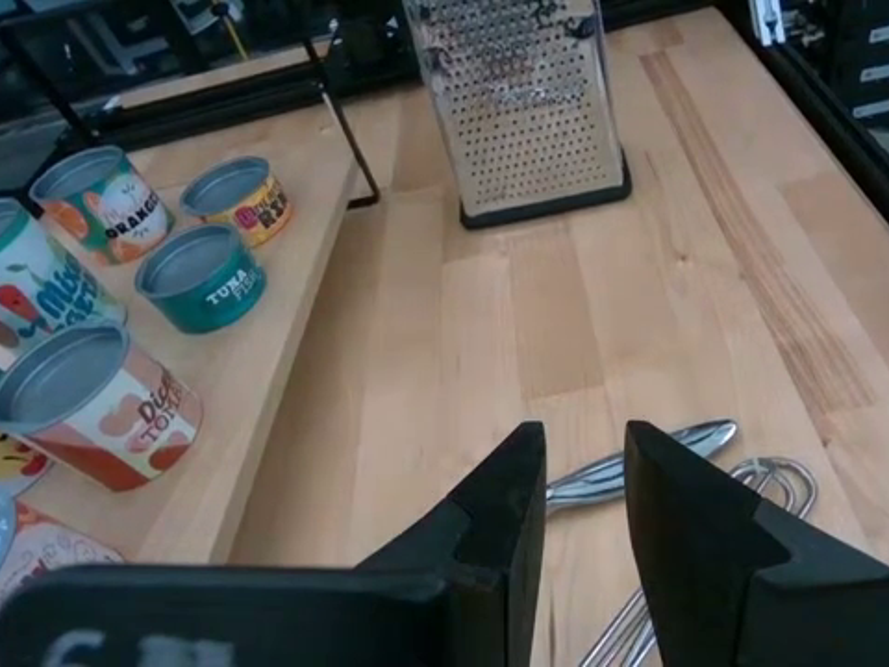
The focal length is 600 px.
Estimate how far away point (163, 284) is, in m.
0.35
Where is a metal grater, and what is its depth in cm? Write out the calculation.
Position in the image: (510, 52)
Opposite edges: (437, 115), (606, 85)
Apparent size = √((606 - 437)² + (115 - 85)²) = 172 px
Actual size ≈ 10.9 cm
Depth = focal length · actual size / apparent size = 600 · 10.9 / 172 = 38.0 cm
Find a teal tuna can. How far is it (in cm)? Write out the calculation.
Position in the image: (200, 276)
Opposite edges: (166, 315), (242, 239)
Apparent size = √((242 - 166)² + (315 - 239)²) = 107 px
Actual size ≈ 6.1 cm
Depth = focal length · actual size / apparent size = 600 · 6.1 / 107 = 34.2 cm
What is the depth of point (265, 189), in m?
0.40
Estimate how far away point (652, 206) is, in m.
0.42
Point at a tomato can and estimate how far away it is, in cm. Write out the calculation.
Position in the image: (89, 401)
Opposite edges: (67, 464), (132, 341)
Apparent size = √((132 - 67)² + (464 - 341)²) = 139 px
Actual size ≈ 6.0 cm
Depth = focal length · actual size / apparent size = 600 · 6.0 / 139 = 25.9 cm
